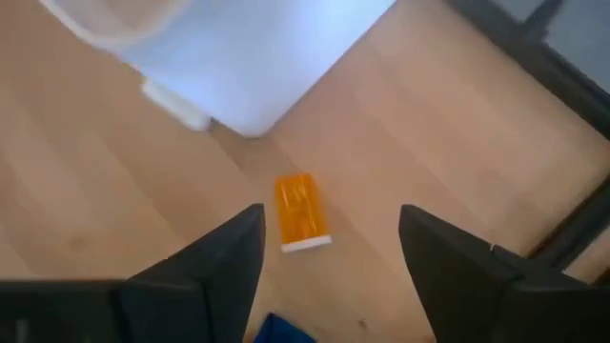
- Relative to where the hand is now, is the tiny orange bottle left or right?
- left
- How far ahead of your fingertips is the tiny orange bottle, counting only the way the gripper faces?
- about 16.4 cm
